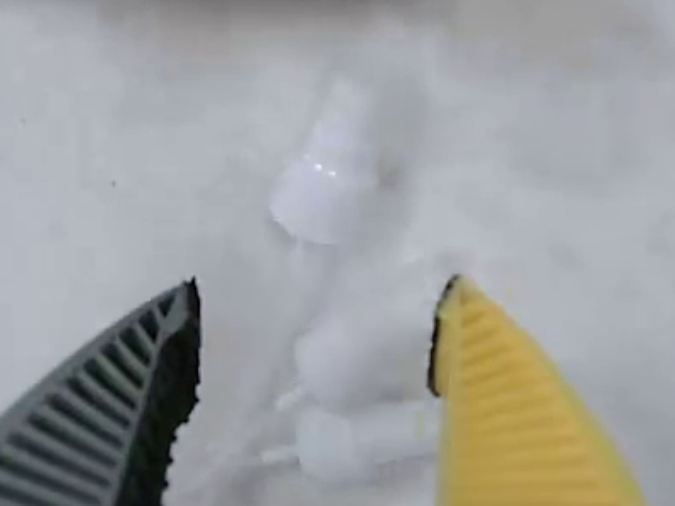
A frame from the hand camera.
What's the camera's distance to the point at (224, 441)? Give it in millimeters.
~243 mm.
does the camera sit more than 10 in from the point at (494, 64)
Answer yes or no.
No.
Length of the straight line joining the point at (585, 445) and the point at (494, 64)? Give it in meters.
~0.106 m.
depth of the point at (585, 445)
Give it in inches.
~3.9 in.
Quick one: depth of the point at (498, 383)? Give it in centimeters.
~11.1 cm.
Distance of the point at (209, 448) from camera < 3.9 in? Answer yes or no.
No.
